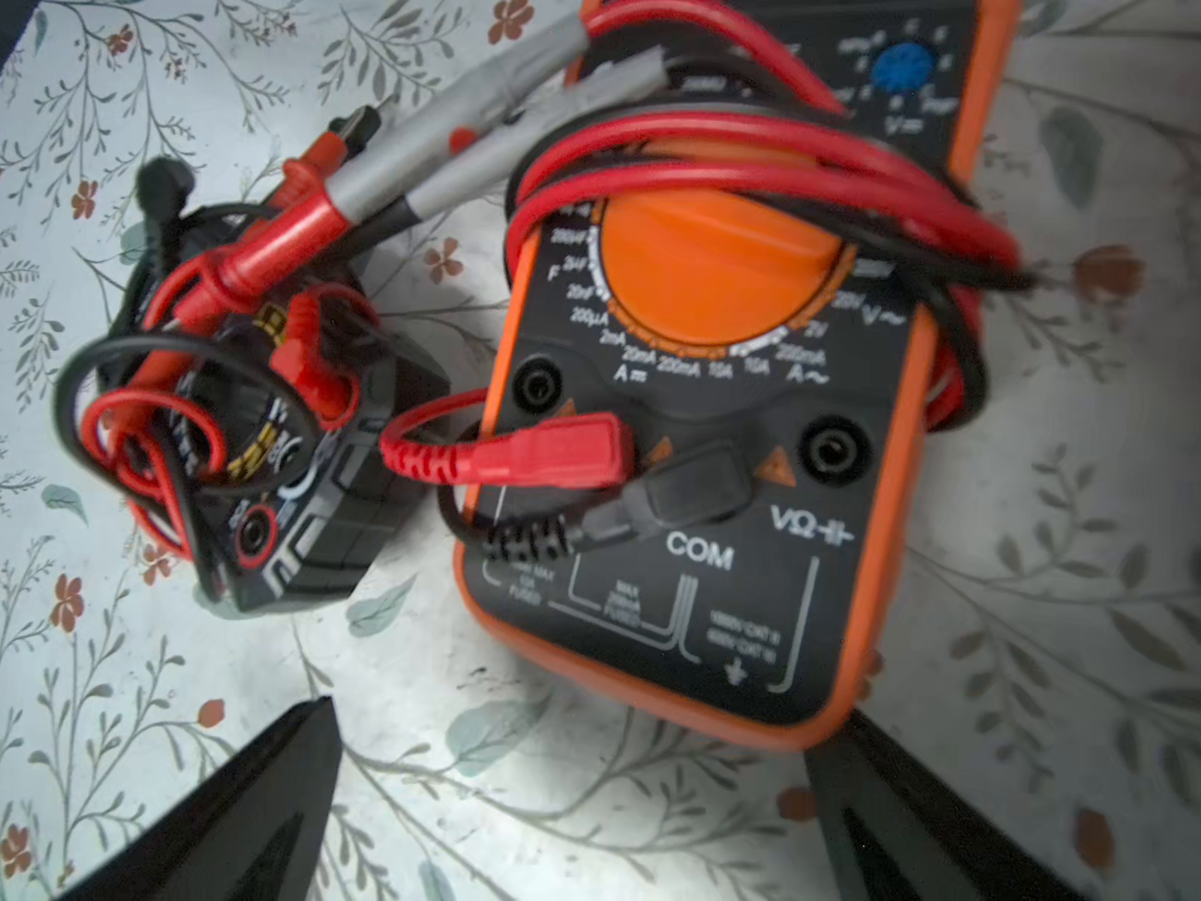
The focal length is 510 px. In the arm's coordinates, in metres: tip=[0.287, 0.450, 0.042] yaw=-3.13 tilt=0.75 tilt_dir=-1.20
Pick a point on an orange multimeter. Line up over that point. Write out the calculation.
Orange multimeter: at (701, 317)
Going straight down, the gripper lands at: (623, 694)
Offset right in the image ≈ 0.027 m
Offset up in the image ≈ 0.070 m
Image right, in the arm's axes = (cos(yaw), sin(yaw)) = (cos(-3.13), sin(-3.13)) = (-1.000, -0.012)
Image up, in the arm's axes = (-sin(yaw), cos(yaw)) = (0.012, -1.000)
Move = offset right × image right + offset up × image up = 0.027 × (-1.000, -0.012) + 0.070 × (0.012, -1.000) = (-0.026, -0.070) m
New position = tip + move = (0.287, 0.450) + (-0.026, -0.070) = (0.261, 0.380) m
Distance to move = √((-0.026)² + (-0.070)²) = 0.075 m
Lined up before moving (within 0.02 m)? 0.075 ≥ 0.02, so no
